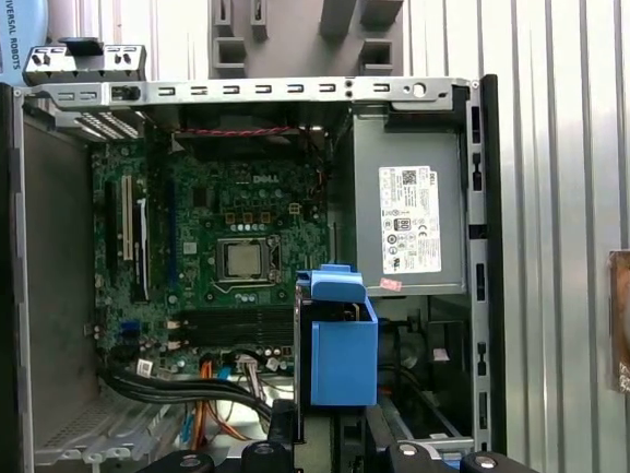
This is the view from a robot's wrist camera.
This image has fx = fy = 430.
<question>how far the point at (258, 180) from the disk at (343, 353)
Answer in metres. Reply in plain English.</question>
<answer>Around 0.342 meters, point to point.</answer>
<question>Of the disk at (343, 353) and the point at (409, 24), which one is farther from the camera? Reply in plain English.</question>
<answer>I'd go with the point at (409, 24).</answer>
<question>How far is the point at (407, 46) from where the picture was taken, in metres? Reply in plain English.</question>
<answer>About 0.484 meters from the camera.</answer>
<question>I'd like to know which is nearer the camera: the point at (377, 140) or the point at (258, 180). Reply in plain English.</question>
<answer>The point at (377, 140) is closer.</answer>
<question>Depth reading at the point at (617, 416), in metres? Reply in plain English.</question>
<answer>That's 0.485 meters.</answer>
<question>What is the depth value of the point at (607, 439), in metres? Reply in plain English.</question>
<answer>About 0.484 meters from the camera.</answer>
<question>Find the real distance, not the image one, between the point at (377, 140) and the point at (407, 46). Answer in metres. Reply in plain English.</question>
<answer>Around 0.227 meters, point to point.</answer>
